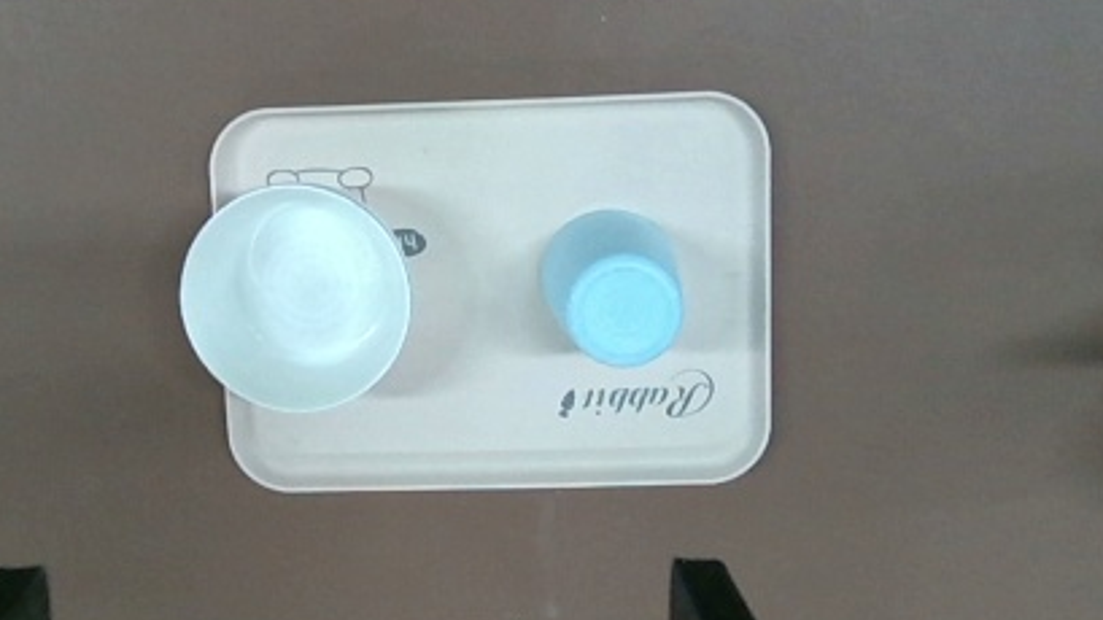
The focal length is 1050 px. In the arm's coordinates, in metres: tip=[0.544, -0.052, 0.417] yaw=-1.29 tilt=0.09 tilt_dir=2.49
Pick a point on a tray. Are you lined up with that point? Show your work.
Tray: pixel (478, 160)
Spot straight below the gripper: (469, 191)
Error right in the image ~ 0.005 m
Error up in the image ~ 0.017 m
Image right, in the arm's axes = (cos(yaw), sin(yaw)) = (cos(-1.29), sin(-1.29)) = (0.277, -0.961)
Image up, in the arm's axes = (-sin(yaw), cos(yaw)) = (0.961, 0.277)
Move = error right * image right + error up * image up = 0.005 * (0.277, -0.961) + 0.017 * (0.961, 0.277) = (0.018, 0.000) m
Target = tip + move = (0.544, -0.052) + (0.018, 0.000) = (0.562, -0.052) m
Length of the move = sqrt(0.018**2 + 0.000**2) = 0.018 m
Lined up (within 0.02 m)? 0.018 < 0.02, so yes
